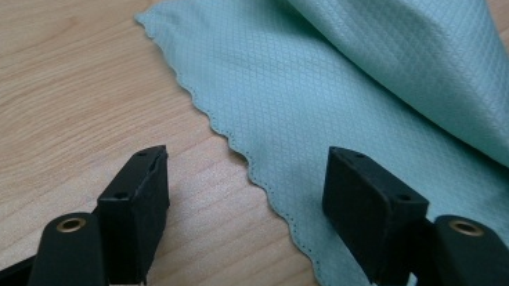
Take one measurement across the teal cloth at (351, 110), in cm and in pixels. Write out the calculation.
Physical size ≈ 11.1 cm
Edges: (253, 180), (488, 15)
Size in pixels = √((488 - 253)² + (180 - 15)²) = 287 px
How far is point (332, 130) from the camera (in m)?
0.125
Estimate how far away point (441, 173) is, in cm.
11.0
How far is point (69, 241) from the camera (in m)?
0.062
